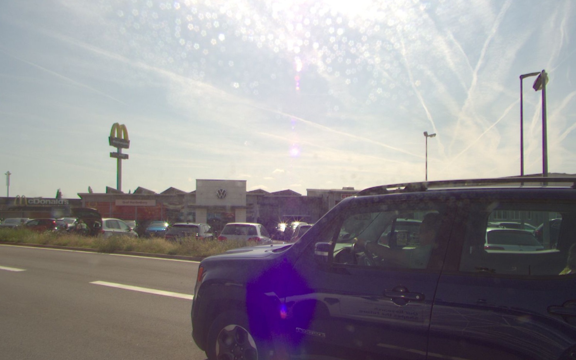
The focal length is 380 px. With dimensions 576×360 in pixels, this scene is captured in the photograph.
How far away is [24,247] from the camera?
15236 mm

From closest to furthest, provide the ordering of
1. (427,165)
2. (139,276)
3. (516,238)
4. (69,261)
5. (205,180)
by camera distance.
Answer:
(516,238) < (139,276) < (69,261) < (205,180) < (427,165)

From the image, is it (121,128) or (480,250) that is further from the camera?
(121,128)

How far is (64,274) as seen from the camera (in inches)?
347

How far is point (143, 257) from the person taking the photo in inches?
467

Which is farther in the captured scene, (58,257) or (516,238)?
(58,257)

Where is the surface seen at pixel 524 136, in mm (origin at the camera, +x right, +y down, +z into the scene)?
(10734, -1843, 17497)

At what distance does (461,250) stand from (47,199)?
59448mm

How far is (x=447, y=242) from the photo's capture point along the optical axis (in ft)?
7.68

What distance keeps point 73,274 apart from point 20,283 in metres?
1.33

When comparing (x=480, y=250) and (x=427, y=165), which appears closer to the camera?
(x=480, y=250)

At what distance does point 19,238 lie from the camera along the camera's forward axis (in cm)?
1699

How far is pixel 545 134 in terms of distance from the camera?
25.0 feet

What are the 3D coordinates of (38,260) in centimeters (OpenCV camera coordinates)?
(-755, 234, 1135)

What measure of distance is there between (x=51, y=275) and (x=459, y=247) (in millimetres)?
9260

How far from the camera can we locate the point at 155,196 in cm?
3625

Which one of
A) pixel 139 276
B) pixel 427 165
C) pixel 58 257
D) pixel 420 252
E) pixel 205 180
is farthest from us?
pixel 427 165

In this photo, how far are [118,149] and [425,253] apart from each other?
2163 inches

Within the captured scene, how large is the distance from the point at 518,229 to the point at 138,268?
9.33 meters

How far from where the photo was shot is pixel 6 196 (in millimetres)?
50134

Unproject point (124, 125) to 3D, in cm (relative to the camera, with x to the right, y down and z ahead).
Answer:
(-2241, -710, 5246)

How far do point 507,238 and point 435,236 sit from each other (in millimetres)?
529

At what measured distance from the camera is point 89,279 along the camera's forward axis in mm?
8152
